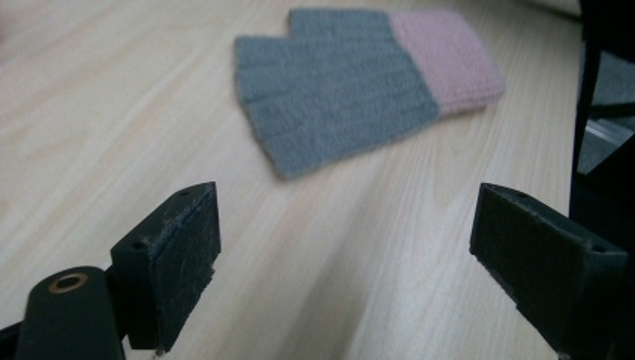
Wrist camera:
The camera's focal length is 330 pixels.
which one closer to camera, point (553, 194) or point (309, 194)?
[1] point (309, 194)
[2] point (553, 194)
[1] point (309, 194)
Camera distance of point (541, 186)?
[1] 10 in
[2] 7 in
[2] 7 in
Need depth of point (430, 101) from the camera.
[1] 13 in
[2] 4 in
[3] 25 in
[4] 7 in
[4] 7 in
